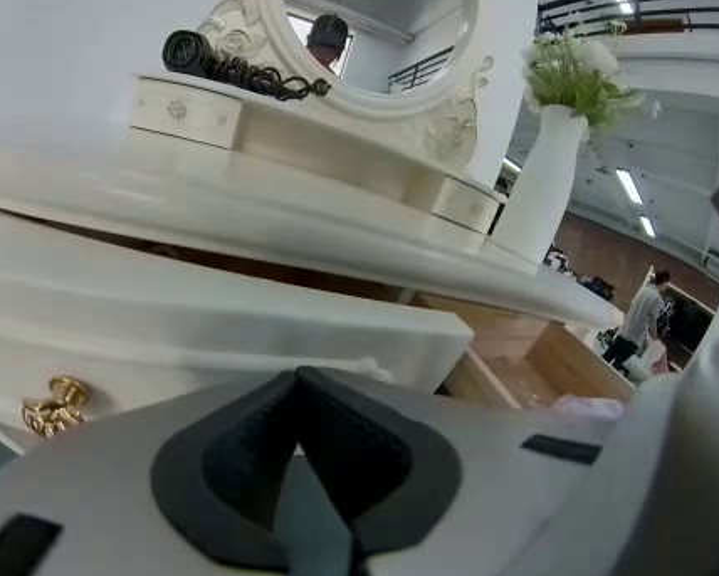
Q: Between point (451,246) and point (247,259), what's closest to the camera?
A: point (247,259)
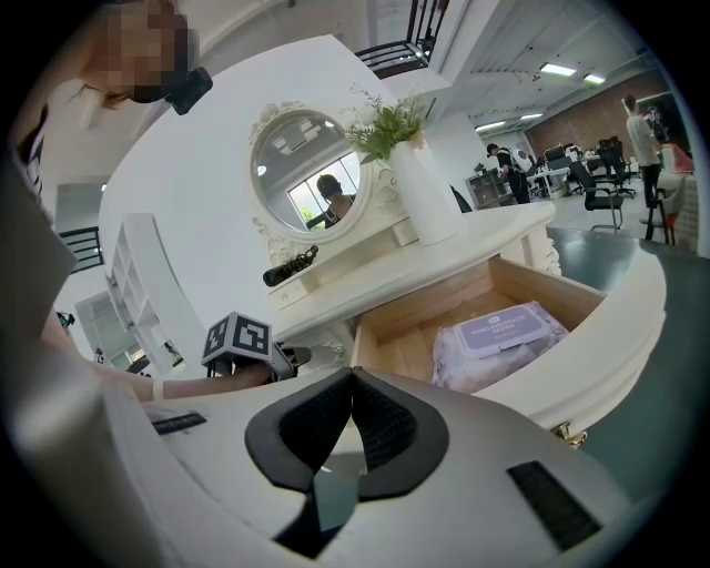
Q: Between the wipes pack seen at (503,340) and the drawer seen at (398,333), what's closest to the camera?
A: wipes pack
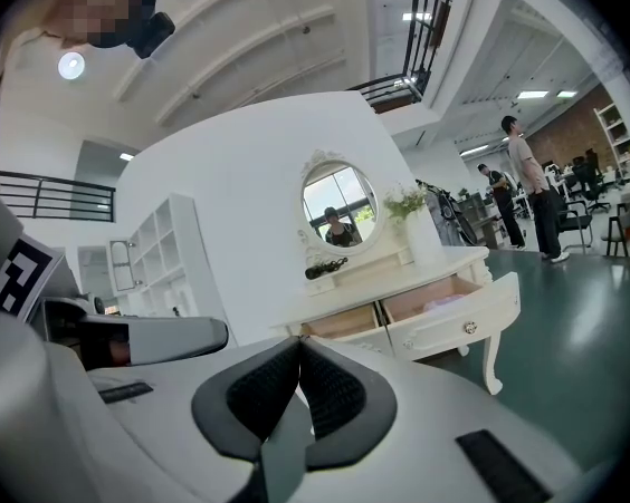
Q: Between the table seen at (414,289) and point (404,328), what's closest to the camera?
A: point (404,328)
